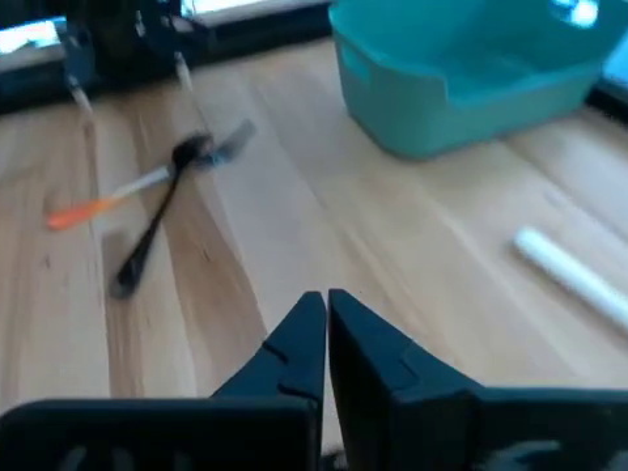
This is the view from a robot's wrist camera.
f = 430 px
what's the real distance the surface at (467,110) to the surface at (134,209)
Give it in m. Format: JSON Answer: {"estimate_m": 0.254}
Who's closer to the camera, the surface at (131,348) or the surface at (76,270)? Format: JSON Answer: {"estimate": "surface at (131,348)"}
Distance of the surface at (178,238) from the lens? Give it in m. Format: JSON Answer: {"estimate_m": 0.286}
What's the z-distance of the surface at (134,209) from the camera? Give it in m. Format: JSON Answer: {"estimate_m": 0.308}
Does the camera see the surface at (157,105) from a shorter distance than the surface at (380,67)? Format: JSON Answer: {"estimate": false}
